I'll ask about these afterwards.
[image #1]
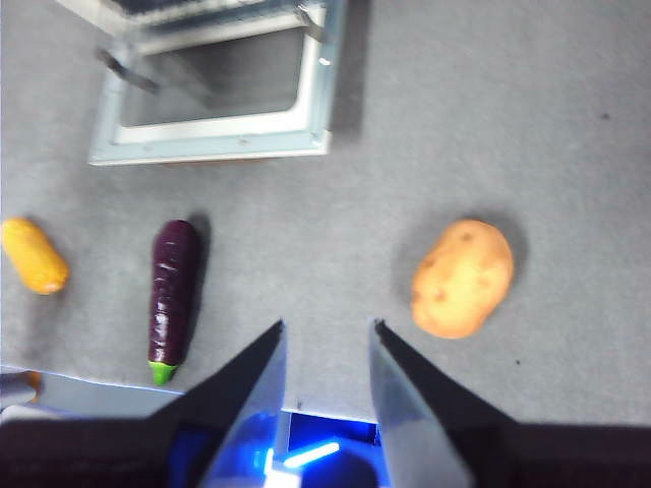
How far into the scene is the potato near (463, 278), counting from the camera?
About 32.7 cm.
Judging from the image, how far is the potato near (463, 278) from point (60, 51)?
About 63.7 cm.
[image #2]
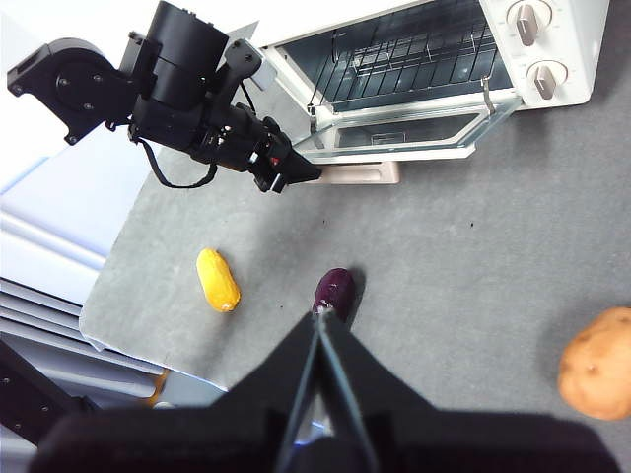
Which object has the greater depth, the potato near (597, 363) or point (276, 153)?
Point (276, 153).
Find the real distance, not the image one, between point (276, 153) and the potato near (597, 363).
About 35.3 cm.
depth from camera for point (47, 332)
About 148.0 cm.
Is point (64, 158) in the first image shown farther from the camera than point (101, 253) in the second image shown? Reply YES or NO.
NO.
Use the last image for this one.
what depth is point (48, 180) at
About 142.2 cm.
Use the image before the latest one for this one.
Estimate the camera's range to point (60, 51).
About 63.9 cm.
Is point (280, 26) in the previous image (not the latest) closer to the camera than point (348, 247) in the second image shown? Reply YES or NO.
YES.
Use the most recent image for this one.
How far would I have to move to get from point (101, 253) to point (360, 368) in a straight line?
About 172.5 cm.
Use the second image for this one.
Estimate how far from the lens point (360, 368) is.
About 9.4 cm.
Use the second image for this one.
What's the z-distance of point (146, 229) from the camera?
About 91.9 cm.
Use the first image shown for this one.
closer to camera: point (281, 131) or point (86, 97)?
Point (281, 131).
